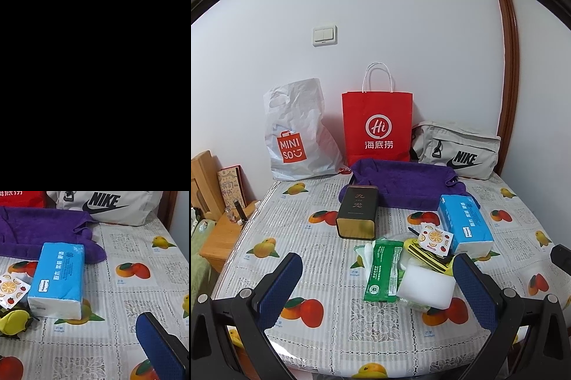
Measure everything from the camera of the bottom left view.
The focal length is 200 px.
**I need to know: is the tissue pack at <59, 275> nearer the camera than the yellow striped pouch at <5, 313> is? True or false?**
False

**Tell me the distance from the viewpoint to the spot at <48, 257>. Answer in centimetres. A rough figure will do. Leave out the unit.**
37

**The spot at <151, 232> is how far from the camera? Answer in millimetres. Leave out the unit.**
589

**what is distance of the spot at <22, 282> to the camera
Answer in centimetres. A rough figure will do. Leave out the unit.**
34

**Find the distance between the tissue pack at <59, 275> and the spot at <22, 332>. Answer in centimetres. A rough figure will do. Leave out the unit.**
12

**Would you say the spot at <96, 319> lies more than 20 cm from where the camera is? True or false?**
True

